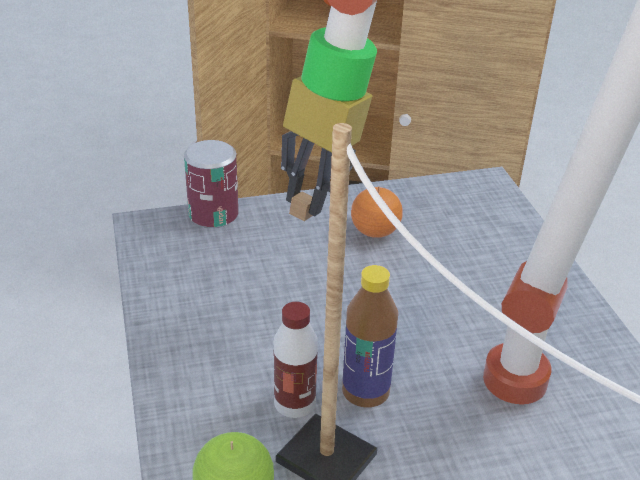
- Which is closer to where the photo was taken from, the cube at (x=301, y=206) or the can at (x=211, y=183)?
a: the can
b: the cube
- b
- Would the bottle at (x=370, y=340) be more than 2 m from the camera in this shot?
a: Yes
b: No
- b
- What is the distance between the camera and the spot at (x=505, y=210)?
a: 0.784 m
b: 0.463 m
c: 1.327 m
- c
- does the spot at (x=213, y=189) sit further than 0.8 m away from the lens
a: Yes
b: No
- a
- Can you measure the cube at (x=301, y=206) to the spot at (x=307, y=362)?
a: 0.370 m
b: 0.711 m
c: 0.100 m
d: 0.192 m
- d
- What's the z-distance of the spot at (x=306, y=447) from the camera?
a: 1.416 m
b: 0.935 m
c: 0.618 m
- b
